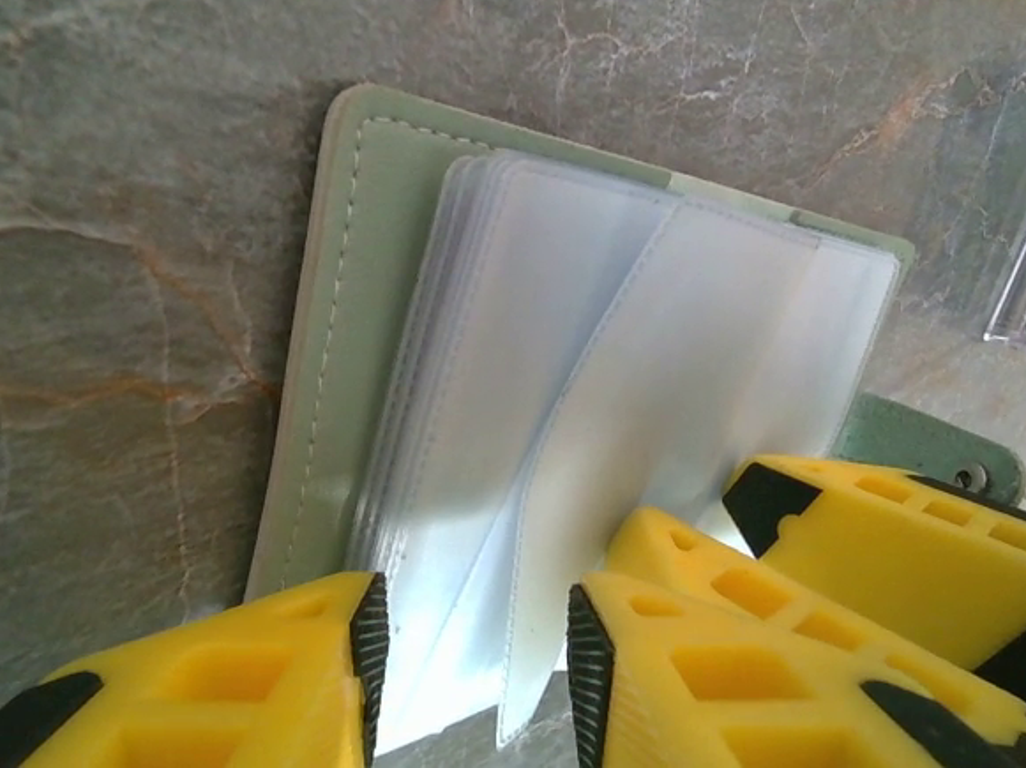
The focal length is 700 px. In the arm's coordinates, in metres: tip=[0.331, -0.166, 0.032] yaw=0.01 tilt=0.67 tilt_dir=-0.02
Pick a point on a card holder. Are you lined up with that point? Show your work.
Card holder: at (345, 327)
Where the gripper would land, going straight down: (424, 551)
Offset right in the image ≈ -0.005 m
Offset up in the image ≈ 0.036 m
Image right, in the arm's axes = (cos(yaw), sin(yaw)) = (cos(0.01), sin(0.01)) = (1.000, 0.010)
Image up, in the arm's axes = (-sin(yaw), cos(yaw)) = (-0.010, 1.000)
Move = offset right × image right + offset up × image up = -0.005 × (1.000, 0.010) + 0.036 × (-0.010, 1.000) = (-0.005, 0.036) m
New position = tip + move = (0.331, -0.166) + (-0.005, 0.036) = (0.326, -0.130) m
Length of the move = √((-0.005)² + 0.036²) = 0.036 m
Lined up (within 0.02 m)? 0.036 ≥ 0.02, so no
